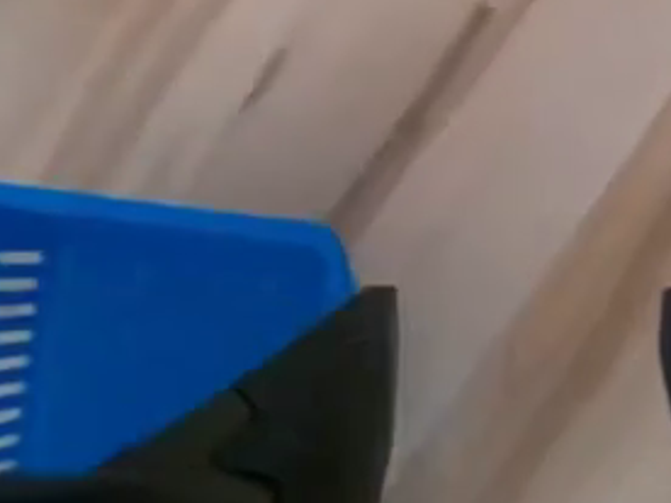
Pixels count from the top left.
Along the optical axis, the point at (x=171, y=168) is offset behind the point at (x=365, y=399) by 5 in.
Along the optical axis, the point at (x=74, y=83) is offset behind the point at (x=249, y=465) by 7 in.
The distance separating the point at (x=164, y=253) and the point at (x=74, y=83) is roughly 2 in.
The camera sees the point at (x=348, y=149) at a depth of 8 in.
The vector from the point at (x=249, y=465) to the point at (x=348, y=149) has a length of 6 in.
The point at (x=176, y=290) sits 9 in from the camera.
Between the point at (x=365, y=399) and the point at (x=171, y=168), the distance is 6 in.
